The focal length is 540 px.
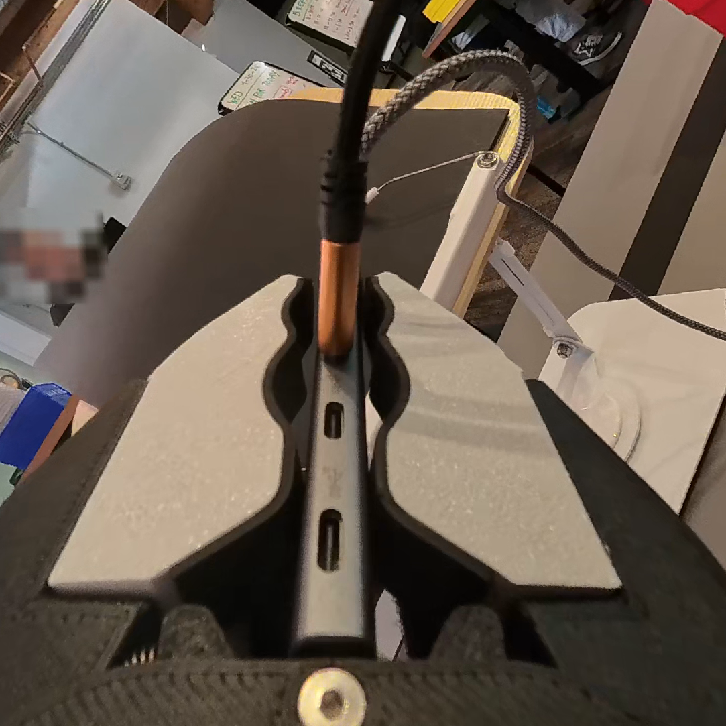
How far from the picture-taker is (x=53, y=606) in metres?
0.061

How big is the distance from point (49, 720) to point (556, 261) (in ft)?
1.867

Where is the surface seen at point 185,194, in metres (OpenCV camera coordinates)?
(-0.160, -0.151, 0.465)

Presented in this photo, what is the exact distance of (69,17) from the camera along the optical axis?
12.937 ft

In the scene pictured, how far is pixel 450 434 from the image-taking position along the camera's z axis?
84 millimetres

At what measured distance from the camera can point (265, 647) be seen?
0.266 feet

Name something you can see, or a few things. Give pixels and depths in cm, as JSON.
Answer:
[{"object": "copper plug", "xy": [332, 300], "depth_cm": 10.2}, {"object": "slim dark grey hub", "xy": [330, 489], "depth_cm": 8.1}]

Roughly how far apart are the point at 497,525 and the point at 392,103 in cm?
7.6

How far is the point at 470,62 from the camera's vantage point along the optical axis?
4.11 inches

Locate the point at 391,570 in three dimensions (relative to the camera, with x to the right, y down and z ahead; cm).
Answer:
(0.4, 2.7, 7.4)

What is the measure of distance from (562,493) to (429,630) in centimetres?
13.8

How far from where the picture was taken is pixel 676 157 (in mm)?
466

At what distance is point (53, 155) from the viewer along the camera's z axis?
4.027 meters

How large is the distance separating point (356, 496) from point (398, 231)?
0.280m

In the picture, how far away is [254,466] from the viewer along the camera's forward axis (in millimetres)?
78
